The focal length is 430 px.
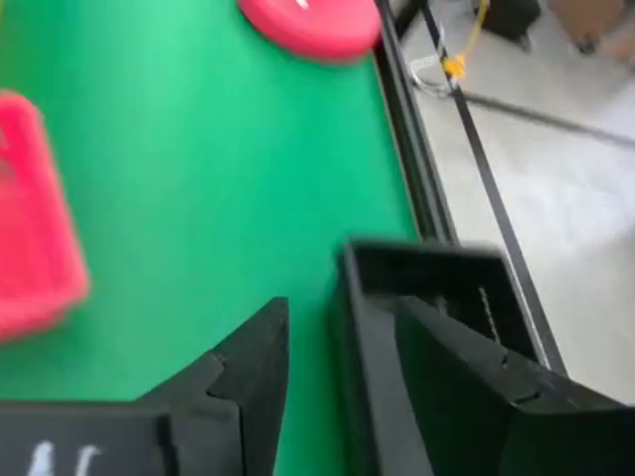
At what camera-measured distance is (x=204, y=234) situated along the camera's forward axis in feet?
0.88

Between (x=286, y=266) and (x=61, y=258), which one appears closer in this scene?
(x=61, y=258)

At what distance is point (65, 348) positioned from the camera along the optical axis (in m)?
0.21

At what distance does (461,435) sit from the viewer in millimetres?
73

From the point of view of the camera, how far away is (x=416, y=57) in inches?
79.75

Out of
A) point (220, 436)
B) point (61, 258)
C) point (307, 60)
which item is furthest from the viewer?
point (307, 60)

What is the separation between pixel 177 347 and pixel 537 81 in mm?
2712

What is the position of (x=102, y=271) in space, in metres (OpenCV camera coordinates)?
(-0.120, 0.019, 0.233)

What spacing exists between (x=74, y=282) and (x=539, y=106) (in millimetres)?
2551

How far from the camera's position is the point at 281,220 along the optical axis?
0.974 ft

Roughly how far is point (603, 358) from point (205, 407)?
189.4cm

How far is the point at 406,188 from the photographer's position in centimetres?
36.2

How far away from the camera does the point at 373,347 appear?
271 mm

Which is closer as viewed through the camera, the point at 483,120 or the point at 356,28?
the point at 356,28

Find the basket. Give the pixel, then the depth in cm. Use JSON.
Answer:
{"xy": [445, 286], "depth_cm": 28.9}

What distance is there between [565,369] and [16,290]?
5.373ft

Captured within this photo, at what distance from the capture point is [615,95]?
107.84 inches

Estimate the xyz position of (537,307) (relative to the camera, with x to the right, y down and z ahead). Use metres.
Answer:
(0.780, 0.247, 1.545)
